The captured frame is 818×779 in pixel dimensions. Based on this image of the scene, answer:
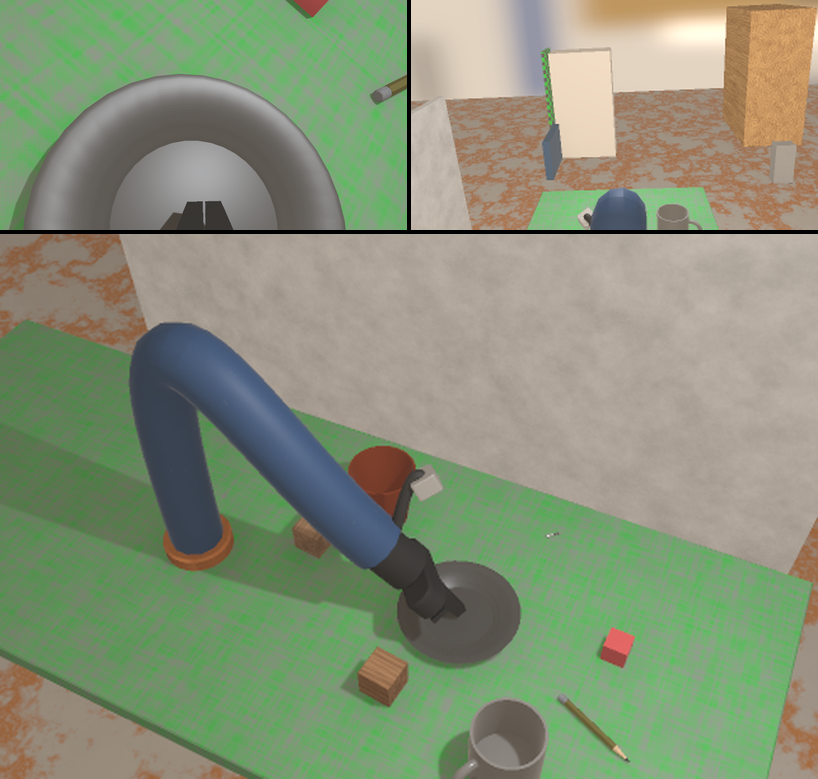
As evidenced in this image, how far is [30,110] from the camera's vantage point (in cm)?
17.2

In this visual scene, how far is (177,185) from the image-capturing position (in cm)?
17.6

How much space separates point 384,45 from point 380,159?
0.100m

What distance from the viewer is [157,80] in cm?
18.2

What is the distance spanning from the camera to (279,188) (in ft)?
0.625

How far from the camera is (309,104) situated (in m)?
0.230

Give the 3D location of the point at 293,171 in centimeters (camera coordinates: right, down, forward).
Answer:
(4.9, 3.1, 19.2)

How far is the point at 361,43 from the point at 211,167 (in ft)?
0.544

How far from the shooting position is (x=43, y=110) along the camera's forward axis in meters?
0.174

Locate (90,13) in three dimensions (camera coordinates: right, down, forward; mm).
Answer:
(-64, -58, 204)

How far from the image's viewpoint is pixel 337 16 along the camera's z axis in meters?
0.274

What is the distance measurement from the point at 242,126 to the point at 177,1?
0.094 m

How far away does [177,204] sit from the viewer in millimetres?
173

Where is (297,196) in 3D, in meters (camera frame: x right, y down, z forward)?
(0.050, 0.044, 0.188)

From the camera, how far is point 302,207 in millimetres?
187
